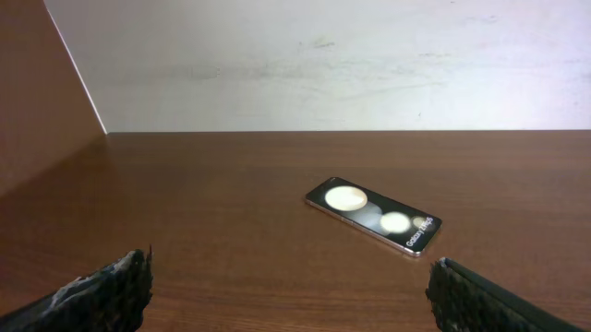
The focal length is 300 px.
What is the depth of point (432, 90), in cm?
55.6
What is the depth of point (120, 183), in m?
0.507
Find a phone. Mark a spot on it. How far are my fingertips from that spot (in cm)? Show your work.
Where the fingertips would meet: at (293, 272), depth: about 9.5 cm
Phone: at (373, 215), depth: about 37.8 cm
Ahead = object depth - fingertip depth = 37.8 - 9.5 = 28.3 cm
Right of the fingertips: about 9.8 cm
Down from the fingertips: about 2.8 cm
Distance = sqrt(ahead^2 + right^2 + down^2) = sqrt(28.3^2 + 9.8^2 + 2.8^2) = 30.1 cm
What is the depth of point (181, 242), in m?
0.367
